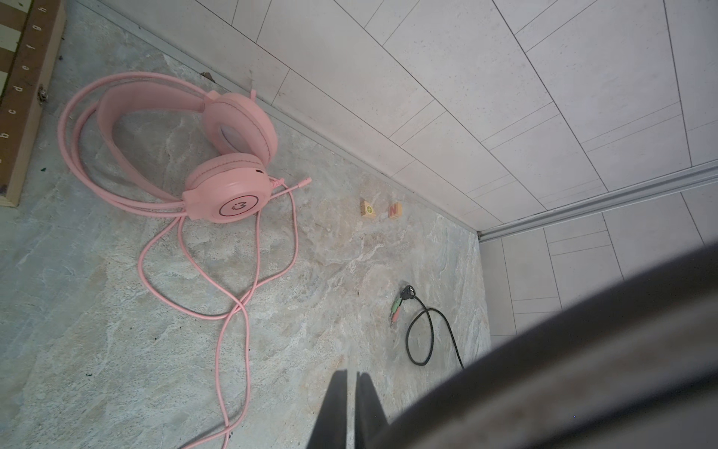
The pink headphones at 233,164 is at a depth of 297 millimetres.
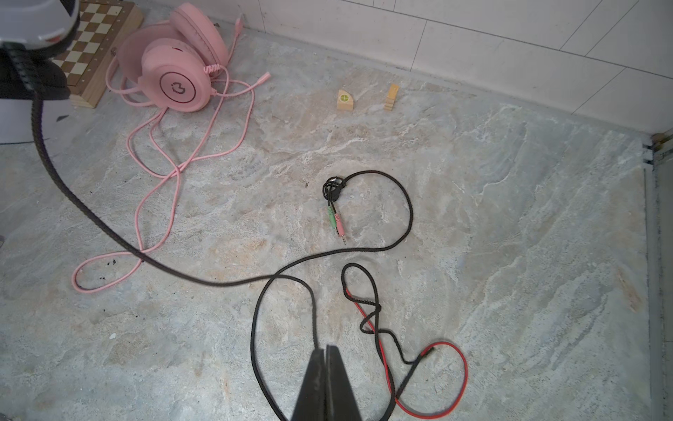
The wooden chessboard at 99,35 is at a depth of 476 millimetres.
